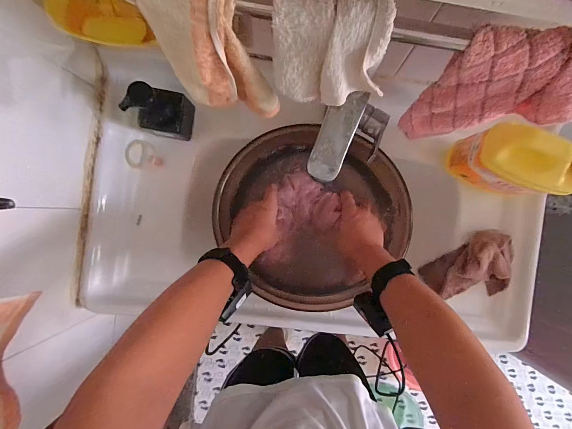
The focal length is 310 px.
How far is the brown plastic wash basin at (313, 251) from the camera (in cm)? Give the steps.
Opposite edges: (212, 221), (413, 221)
True size ≈ 36.7 cm
Size in pixels = 413 - 212 = 201 px
Distance from the camera = focal length * true size / size in pixels = 310 * 36.7 / 201 = 56.6 cm
